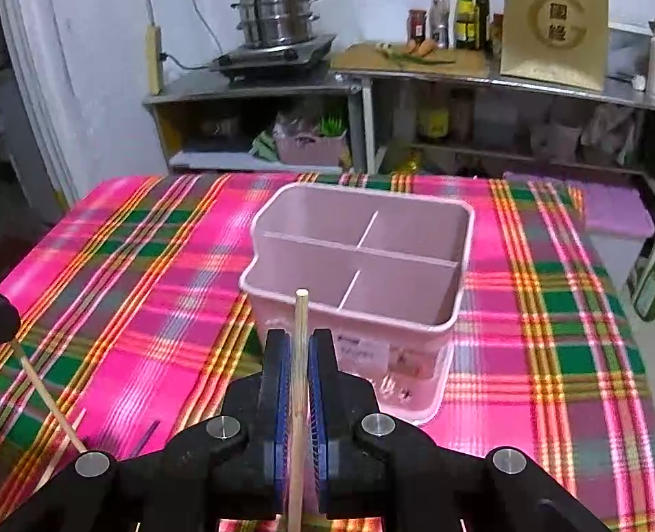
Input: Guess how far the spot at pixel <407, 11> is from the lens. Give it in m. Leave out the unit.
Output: 1.290
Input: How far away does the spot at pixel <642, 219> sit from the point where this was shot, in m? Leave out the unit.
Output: 1.092
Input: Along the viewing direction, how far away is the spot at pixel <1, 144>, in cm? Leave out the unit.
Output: 188.3
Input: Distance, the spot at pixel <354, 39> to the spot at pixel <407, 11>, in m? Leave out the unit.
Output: 0.231
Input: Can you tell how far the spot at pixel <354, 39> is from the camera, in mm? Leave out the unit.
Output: 1406
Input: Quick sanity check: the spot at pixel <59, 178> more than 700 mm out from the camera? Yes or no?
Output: Yes
